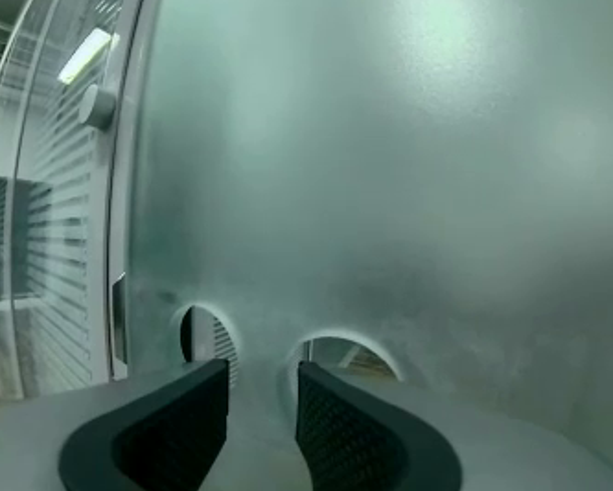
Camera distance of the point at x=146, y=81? 14.0 cm
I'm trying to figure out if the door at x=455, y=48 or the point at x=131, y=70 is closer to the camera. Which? the door at x=455, y=48
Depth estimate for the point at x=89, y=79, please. 18.6 cm
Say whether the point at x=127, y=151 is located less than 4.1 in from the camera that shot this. no
